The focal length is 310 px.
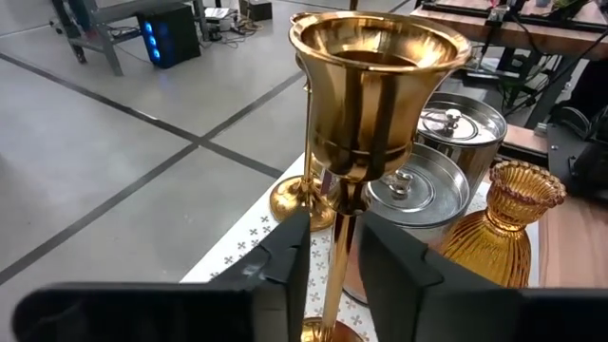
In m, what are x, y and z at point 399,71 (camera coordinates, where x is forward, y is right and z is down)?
(0.063, 0.019, -0.021)

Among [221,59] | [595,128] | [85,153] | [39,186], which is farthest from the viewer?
[221,59]

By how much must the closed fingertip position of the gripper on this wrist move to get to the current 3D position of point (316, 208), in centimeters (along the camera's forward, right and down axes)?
(15.3, -0.1, 1.1)

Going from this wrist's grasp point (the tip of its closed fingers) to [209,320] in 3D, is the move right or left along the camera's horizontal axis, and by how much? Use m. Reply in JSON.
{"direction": "left", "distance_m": 0.021}

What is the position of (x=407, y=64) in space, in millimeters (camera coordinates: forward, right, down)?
(84, 28, -30)

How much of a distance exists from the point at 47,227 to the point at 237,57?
2.210 meters

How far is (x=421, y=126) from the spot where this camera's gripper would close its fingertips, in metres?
0.148

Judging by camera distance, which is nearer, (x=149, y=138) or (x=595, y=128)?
(x=595, y=128)

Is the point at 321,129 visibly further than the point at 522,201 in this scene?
No

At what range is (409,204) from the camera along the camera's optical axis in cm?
17.2

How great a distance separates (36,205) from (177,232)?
2.708ft

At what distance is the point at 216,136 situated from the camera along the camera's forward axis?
207.4 cm

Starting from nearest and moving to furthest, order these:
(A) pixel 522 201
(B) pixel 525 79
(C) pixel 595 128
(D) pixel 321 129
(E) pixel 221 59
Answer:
(D) pixel 321 129, (A) pixel 522 201, (C) pixel 595 128, (B) pixel 525 79, (E) pixel 221 59

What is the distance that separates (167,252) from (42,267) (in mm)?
537

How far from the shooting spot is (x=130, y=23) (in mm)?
2798

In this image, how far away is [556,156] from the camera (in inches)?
21.95

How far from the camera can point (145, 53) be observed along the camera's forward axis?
308.2 cm

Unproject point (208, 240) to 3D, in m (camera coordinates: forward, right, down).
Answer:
(1.443, -0.459, 0.318)

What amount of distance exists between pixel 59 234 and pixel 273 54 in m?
2.402

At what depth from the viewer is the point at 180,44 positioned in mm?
2828

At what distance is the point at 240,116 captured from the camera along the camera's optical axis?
2.261 metres

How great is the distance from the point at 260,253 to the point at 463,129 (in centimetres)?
20.9

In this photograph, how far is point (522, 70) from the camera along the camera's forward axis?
7.480 ft

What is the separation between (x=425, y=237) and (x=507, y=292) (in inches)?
5.15

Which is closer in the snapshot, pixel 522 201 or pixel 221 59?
pixel 522 201

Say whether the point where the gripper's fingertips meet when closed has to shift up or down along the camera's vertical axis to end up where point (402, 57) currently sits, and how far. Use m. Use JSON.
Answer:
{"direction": "up", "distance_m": 0.051}

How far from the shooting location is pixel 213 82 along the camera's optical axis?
2667 mm
